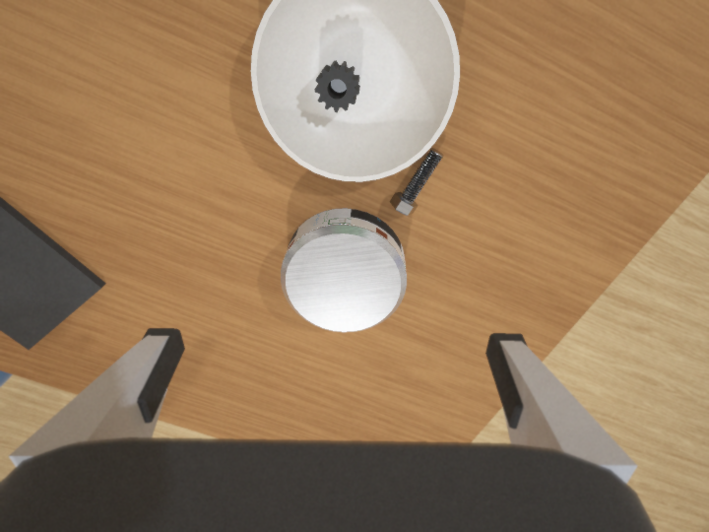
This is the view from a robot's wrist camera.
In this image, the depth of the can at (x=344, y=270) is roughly 30 cm.
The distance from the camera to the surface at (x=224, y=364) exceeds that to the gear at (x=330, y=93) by 13 cm.
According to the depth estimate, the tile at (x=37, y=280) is 34 cm from the camera.
